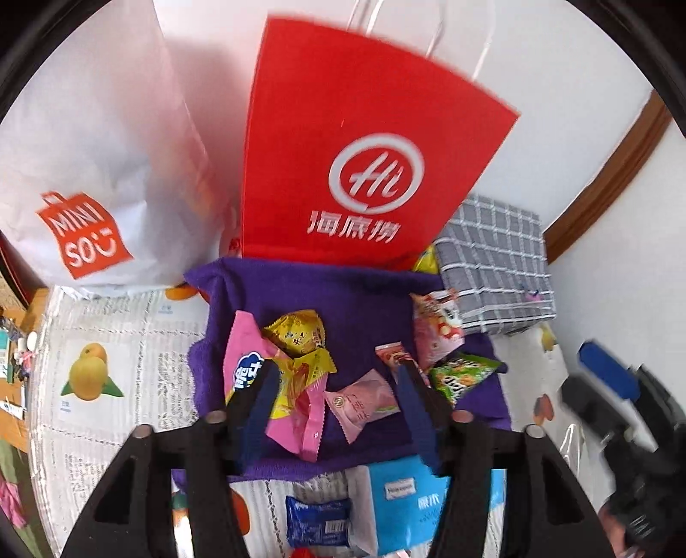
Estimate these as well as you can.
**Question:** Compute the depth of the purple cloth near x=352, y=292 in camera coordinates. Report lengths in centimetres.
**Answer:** about 31.4 centimetres

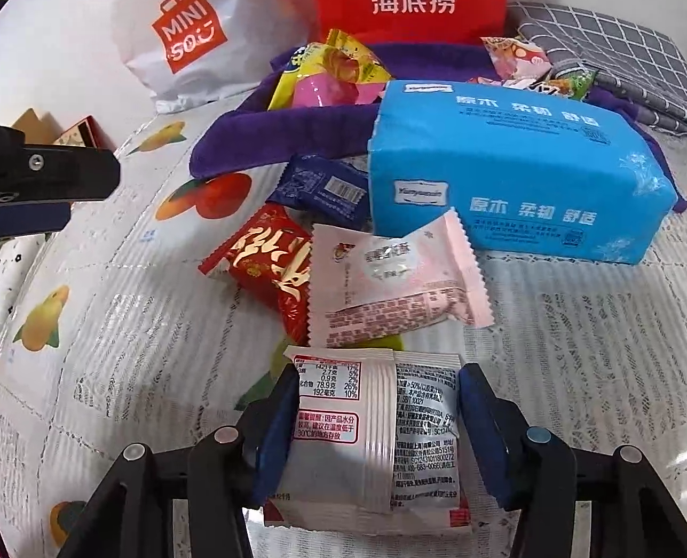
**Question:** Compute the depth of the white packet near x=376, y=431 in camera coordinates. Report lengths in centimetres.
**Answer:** about 9.0 centimetres

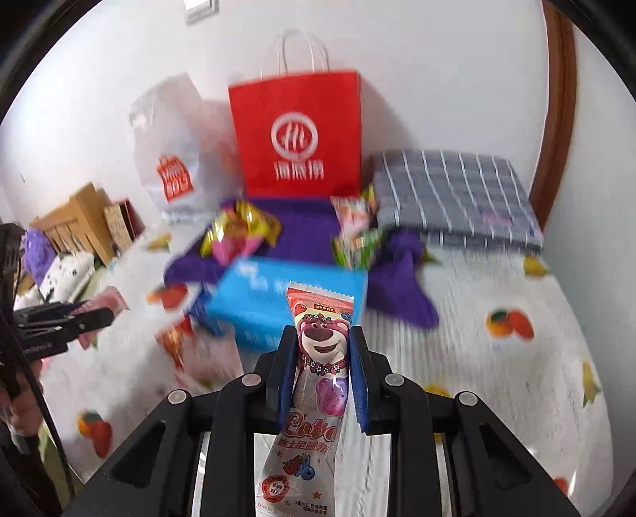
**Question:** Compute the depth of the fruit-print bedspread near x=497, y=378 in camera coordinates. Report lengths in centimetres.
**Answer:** about 19.5 centimetres

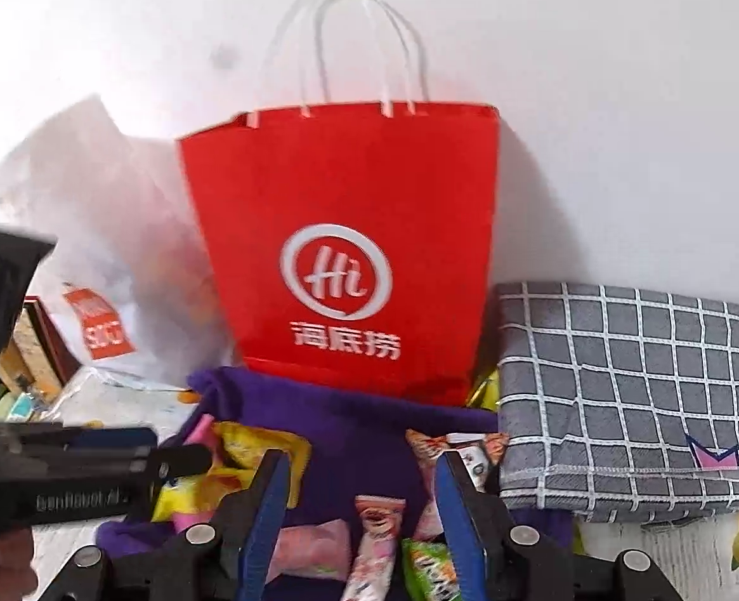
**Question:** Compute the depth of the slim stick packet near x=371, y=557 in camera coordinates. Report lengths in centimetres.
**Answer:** about 22.1 centimetres

